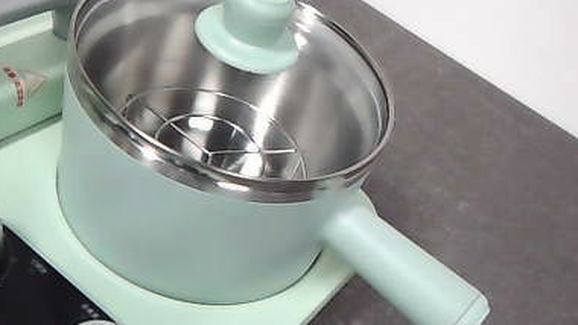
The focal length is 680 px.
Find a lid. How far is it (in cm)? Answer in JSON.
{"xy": [251, 44], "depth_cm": 30.4}
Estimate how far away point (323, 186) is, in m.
0.296
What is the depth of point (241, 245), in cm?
31.0
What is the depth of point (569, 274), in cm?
53.3
